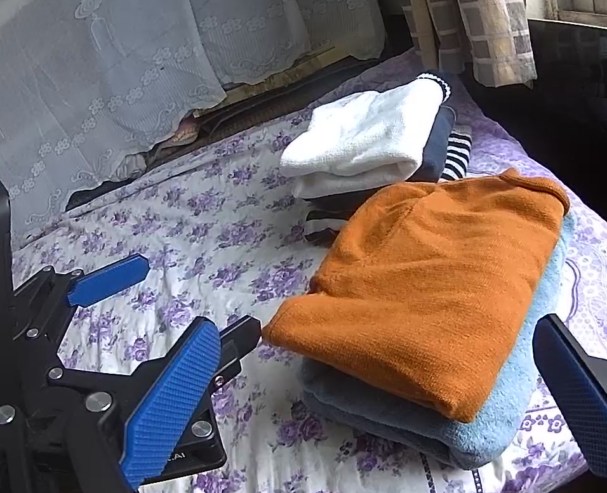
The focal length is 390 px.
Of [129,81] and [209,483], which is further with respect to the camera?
[129,81]

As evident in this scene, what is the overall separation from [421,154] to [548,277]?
0.177 metres

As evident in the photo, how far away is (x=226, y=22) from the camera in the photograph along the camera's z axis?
815 mm

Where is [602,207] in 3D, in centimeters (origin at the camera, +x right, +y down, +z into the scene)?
(56.6, -6.5, 58.2)

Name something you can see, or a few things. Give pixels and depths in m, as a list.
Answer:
- folded white garment [369,134]: 0.402 m
- purple-flowered sheet [198,235]: 0.652 m
- folded light-blue garment [503,419]: 0.206 m
- folded orange sweater [426,286]: 0.238 m

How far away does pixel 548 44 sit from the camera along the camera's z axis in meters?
0.504

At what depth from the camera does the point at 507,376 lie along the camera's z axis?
21.7cm

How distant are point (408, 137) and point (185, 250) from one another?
16.55 inches

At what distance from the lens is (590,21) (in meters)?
0.418

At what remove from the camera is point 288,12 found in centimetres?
83.8

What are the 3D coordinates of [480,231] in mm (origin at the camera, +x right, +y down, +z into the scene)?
(124, -9, 256)

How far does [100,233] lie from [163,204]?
187mm

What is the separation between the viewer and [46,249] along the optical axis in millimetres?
853

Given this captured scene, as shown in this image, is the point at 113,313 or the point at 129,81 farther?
the point at 129,81

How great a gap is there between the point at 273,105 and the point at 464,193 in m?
0.750

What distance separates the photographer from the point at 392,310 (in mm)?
234

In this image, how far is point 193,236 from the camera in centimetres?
65.6

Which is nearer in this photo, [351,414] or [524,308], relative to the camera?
[524,308]
